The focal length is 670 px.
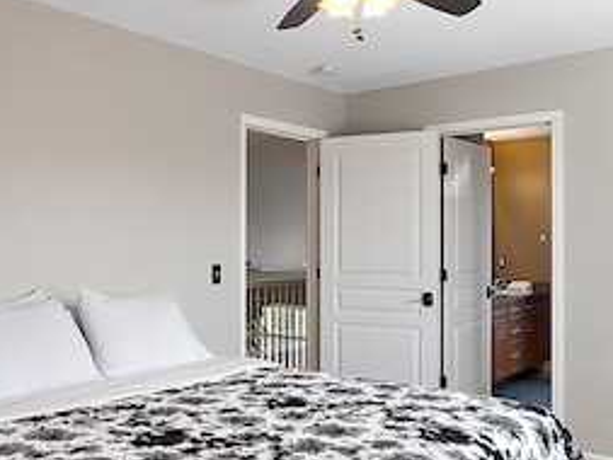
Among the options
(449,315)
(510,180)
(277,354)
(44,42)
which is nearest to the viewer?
(44,42)

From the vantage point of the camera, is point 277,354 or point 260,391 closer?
point 260,391

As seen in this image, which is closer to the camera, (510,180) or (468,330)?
(468,330)

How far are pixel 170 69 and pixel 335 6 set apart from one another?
1.71 m

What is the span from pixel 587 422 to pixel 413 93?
2.38 metres

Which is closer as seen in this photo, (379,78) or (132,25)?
(132,25)

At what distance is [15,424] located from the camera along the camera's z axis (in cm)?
210

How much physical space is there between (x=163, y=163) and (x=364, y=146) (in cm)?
156

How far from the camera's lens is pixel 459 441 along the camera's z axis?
203 cm

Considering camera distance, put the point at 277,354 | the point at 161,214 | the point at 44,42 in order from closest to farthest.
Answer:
the point at 44,42, the point at 161,214, the point at 277,354

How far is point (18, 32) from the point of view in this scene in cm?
303

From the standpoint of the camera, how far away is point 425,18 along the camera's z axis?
3.48 meters

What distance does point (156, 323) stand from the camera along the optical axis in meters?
3.19

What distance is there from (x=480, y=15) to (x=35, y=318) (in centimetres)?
256

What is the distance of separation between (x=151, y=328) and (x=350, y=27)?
1881mm

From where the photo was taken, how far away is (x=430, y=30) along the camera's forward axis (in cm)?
367

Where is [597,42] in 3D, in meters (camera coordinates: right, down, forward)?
(1.58, -1.03, 3.95)

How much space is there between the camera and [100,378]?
2781mm

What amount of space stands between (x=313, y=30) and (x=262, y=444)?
238 cm

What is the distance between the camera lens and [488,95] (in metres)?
4.46

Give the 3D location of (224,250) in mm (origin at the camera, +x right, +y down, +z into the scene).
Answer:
(-523, 133, 4084)

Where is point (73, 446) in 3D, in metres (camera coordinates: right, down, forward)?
(-0.69, 0.64, 1.89)

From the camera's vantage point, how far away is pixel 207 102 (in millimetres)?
4015
